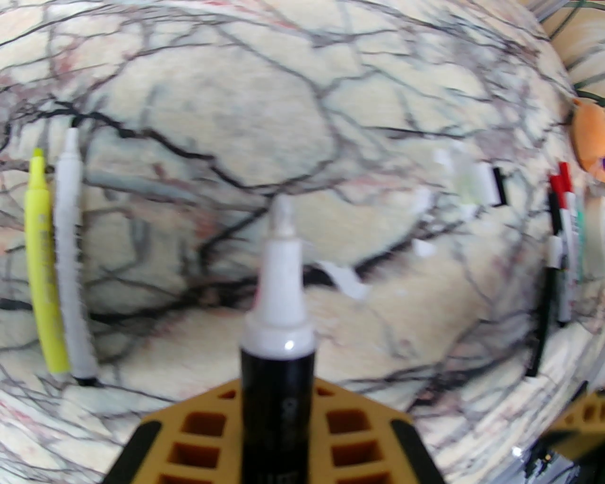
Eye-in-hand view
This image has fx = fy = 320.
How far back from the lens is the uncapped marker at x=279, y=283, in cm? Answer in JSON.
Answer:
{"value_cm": 5.2}
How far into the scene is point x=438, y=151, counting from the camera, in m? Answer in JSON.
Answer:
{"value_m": 0.191}
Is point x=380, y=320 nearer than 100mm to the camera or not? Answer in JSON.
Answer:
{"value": false}
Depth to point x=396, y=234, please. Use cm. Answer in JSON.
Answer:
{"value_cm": 17.5}
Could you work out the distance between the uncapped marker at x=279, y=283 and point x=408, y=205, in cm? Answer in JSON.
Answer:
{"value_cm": 15.2}
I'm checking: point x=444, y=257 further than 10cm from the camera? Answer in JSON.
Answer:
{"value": true}
